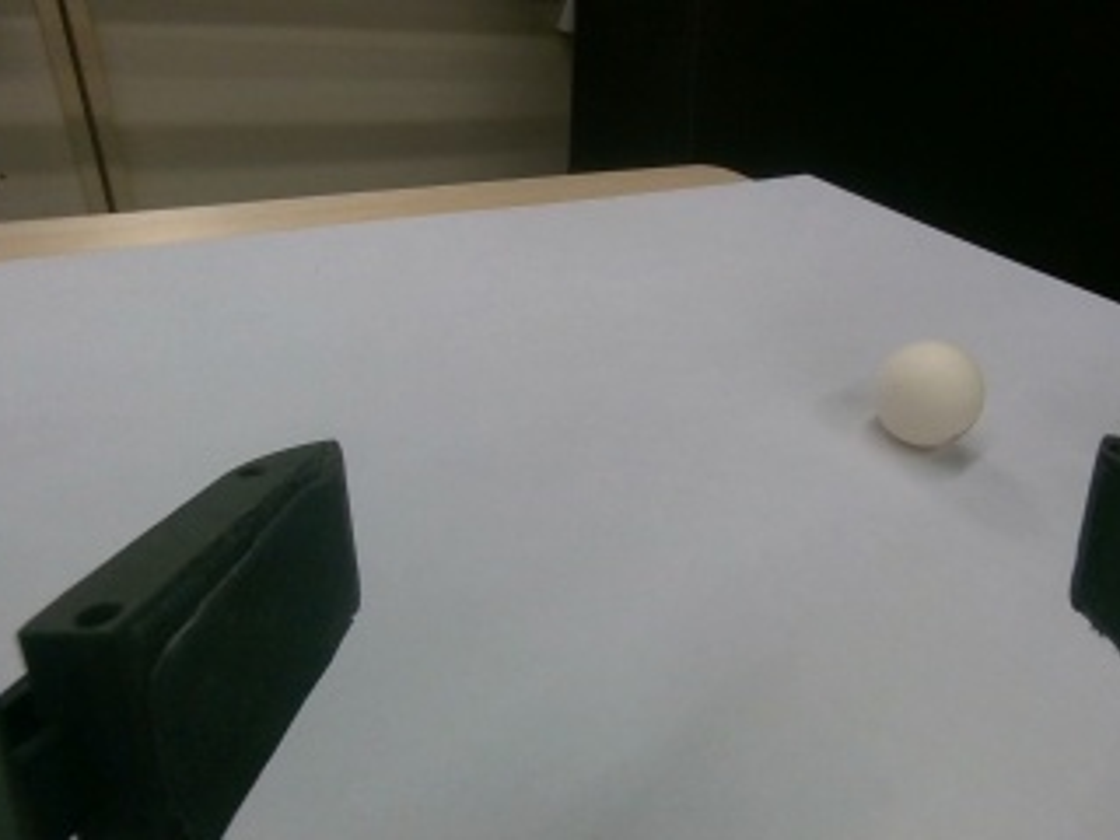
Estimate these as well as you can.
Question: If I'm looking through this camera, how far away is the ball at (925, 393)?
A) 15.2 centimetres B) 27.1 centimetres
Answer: B

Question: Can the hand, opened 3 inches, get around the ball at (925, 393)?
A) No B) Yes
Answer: B

